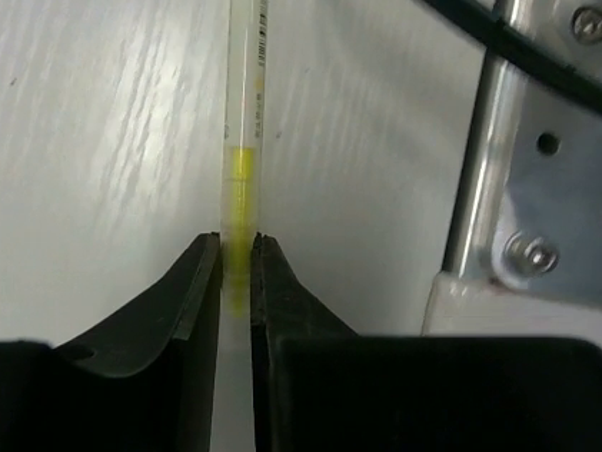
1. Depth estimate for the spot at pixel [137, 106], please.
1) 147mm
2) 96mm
1) 147mm
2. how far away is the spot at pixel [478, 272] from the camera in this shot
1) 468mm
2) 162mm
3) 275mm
2) 162mm
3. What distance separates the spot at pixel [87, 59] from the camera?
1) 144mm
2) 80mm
1) 144mm
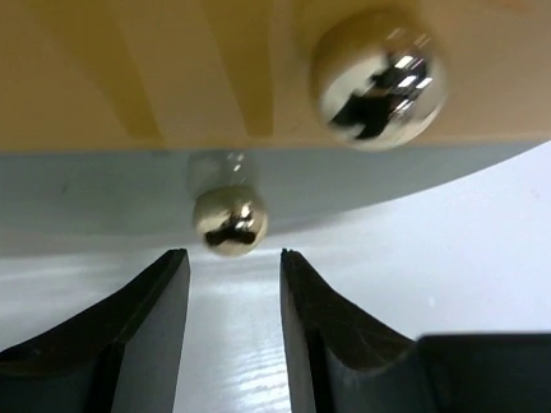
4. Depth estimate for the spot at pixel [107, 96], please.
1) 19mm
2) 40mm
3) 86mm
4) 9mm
3) 86mm
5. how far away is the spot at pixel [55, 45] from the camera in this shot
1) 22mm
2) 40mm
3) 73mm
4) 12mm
3) 73mm
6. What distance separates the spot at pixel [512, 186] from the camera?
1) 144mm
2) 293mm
2) 293mm
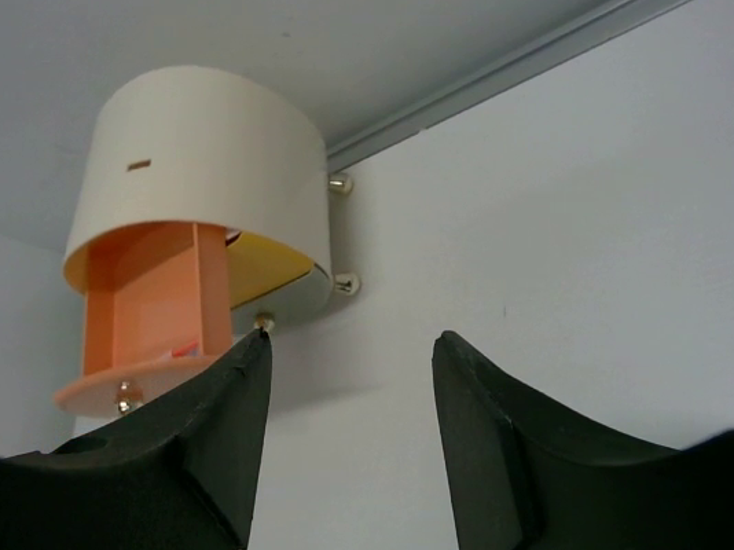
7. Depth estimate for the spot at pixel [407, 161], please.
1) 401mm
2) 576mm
2) 576mm
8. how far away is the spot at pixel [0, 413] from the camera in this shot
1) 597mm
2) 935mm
2) 935mm
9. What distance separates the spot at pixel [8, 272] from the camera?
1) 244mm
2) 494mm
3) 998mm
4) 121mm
3) 998mm
